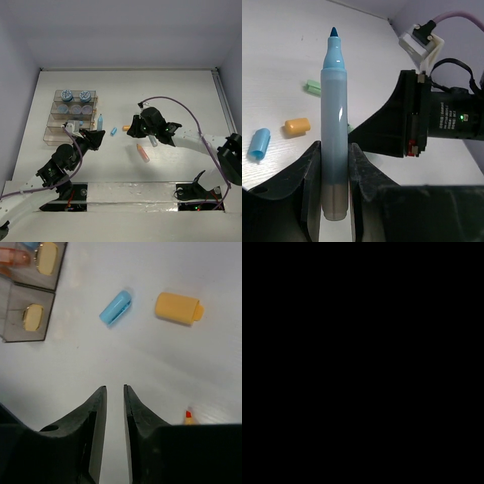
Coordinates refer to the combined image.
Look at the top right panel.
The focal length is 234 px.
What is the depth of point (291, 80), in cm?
44.3
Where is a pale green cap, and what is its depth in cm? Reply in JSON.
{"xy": [313, 86], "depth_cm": 44.5}
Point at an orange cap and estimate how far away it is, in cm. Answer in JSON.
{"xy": [297, 125], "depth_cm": 37.4}
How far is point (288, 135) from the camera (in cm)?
37.5
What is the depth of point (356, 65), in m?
0.599
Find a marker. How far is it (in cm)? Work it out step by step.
Location: (334, 111)
Opposite edges: (321, 124), (347, 124)
Apparent span = 347 − 321 = 26 px
Physical span ≈ 1.4 cm
Depth = focal length × physical span ÷ apparent span = 234 × 1.4 ÷ 26 = 12.6 cm
